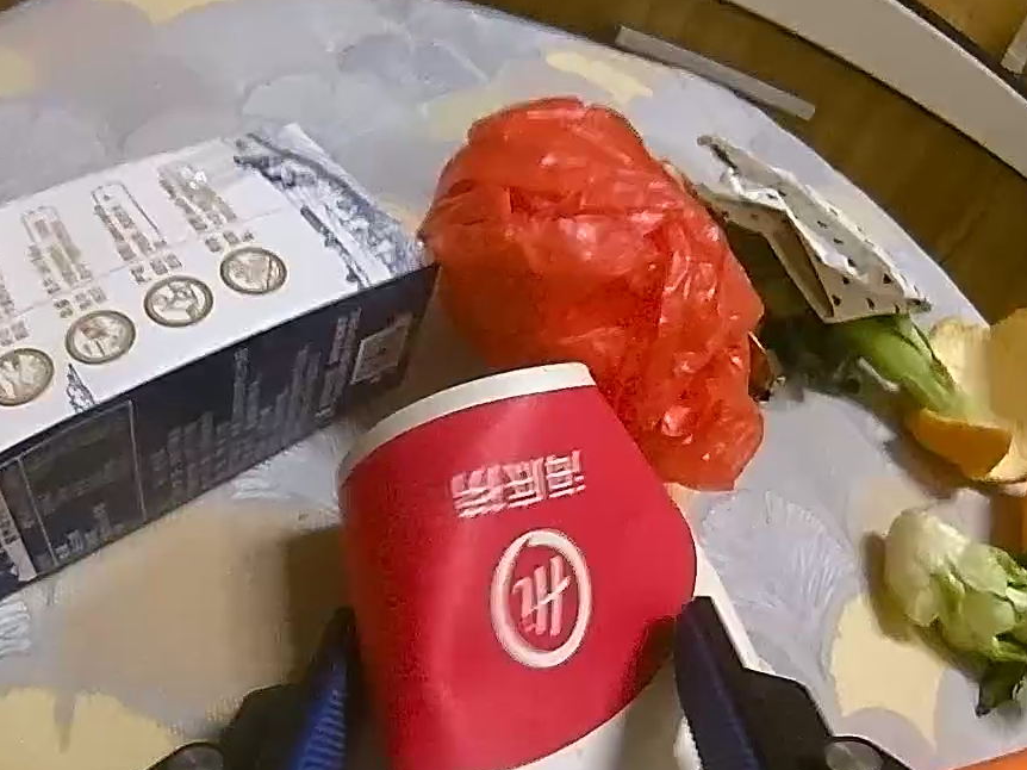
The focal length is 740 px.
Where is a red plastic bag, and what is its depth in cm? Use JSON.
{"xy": [565, 240], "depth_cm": 12.6}
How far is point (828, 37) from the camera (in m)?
0.364
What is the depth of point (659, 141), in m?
0.290
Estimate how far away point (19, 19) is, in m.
0.185
